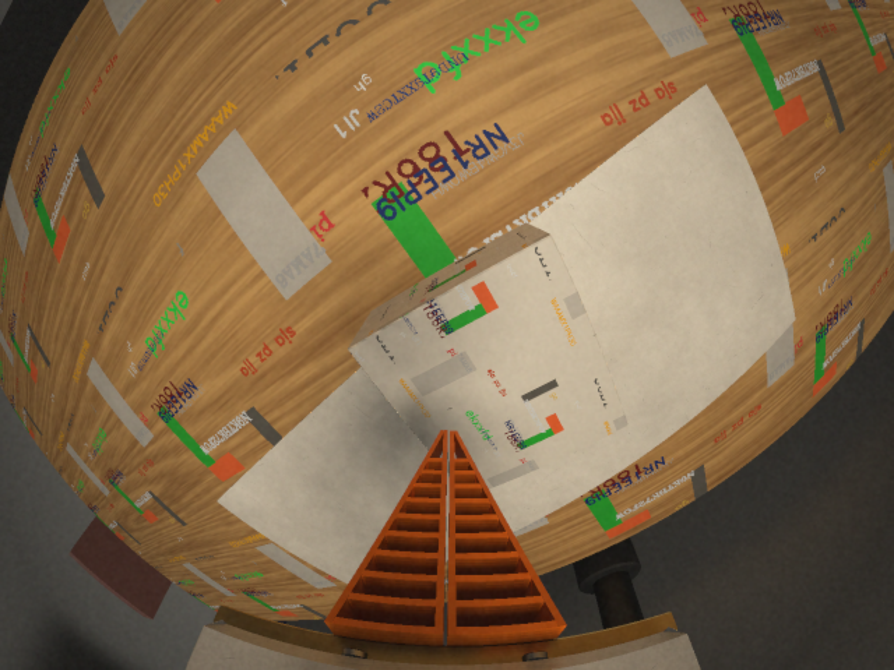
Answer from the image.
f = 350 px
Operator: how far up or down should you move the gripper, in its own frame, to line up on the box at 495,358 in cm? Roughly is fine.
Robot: up by 1 centimetre
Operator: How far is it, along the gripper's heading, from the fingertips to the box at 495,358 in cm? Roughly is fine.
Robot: roughly 5 centimetres
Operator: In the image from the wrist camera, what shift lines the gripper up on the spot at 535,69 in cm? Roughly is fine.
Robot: right by 5 centimetres; up by 17 centimetres
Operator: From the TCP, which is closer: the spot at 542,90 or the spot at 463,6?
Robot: the spot at 542,90
